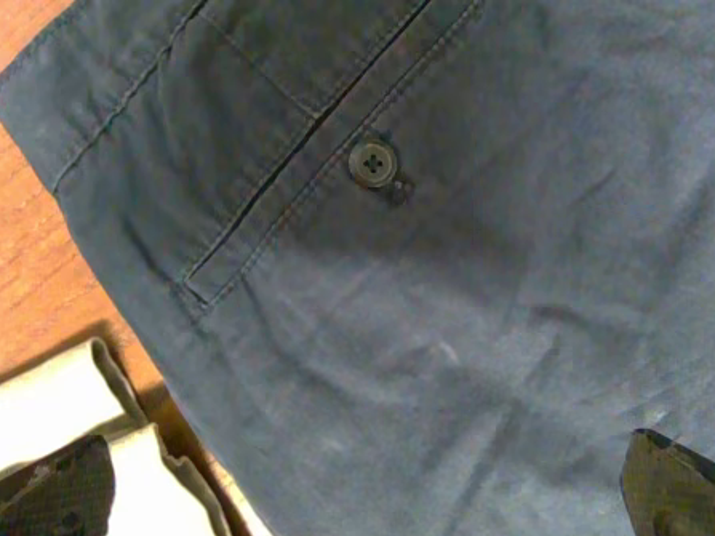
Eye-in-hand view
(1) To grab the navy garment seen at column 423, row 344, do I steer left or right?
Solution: right
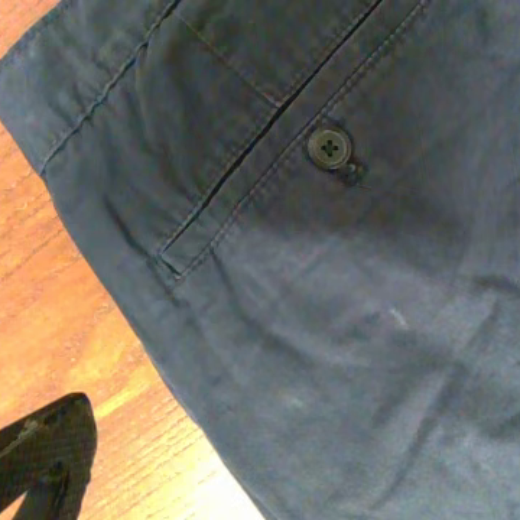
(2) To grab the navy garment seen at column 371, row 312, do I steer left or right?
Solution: right
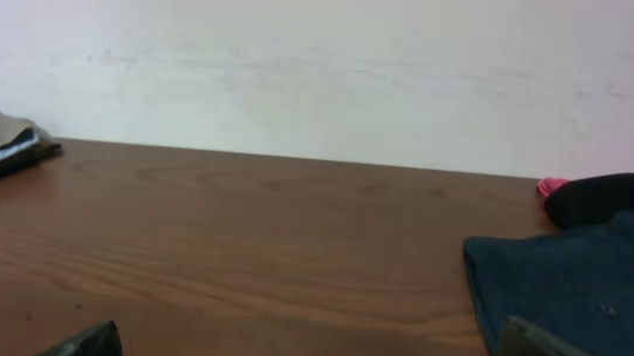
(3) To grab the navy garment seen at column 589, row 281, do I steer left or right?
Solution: right
